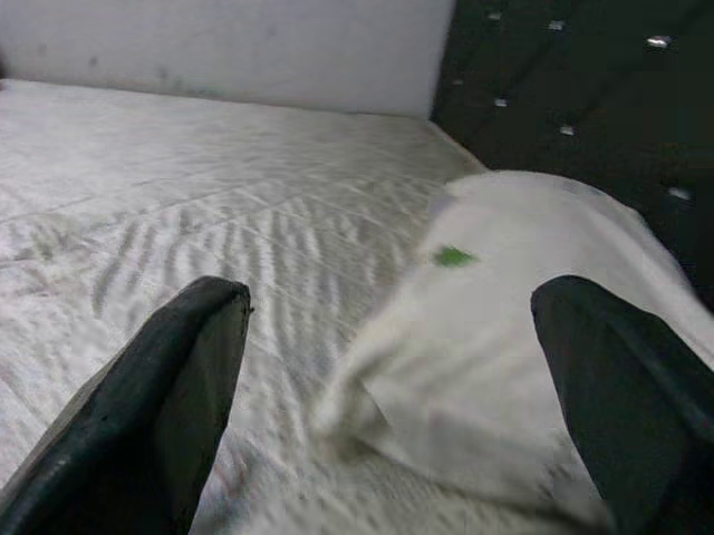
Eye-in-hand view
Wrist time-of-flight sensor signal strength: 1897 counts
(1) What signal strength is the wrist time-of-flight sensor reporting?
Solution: 1897 counts
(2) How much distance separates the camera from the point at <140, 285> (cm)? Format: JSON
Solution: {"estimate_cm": 55.0}
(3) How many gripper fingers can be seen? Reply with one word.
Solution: Two
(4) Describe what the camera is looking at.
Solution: The view shows a bed-like surface with a pale, wrinkled, quilted cover, and a white pillow with a small green mark lies on it. Behind it are a plain light wall and a dark padded panel with shiny studs. Two dark gripper fingers reach in from the left and right edges.
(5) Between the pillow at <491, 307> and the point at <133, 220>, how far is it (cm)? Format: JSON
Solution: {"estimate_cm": 55.0}
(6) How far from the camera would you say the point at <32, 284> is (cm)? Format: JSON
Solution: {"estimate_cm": 52.7}
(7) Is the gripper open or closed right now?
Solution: It is open.
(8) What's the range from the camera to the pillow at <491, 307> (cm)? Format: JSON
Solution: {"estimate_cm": 38.4}
